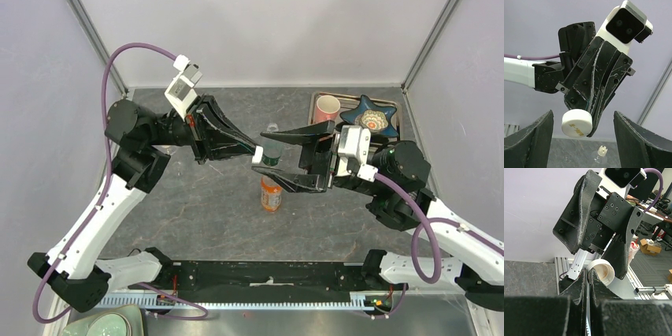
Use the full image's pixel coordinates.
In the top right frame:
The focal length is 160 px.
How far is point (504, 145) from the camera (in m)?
0.076
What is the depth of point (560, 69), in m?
0.311
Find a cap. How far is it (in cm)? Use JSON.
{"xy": [576, 123], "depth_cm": 14.6}
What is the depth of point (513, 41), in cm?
65.2
